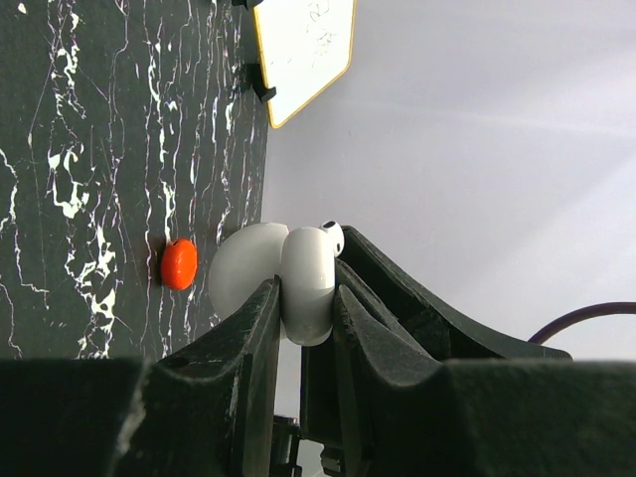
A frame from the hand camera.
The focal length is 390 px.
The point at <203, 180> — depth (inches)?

17.4

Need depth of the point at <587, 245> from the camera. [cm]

72.9

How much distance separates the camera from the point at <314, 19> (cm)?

56.6

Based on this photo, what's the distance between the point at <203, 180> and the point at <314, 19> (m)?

0.312

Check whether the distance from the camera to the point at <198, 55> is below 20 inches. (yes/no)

Yes.

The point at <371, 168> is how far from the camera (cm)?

76.5

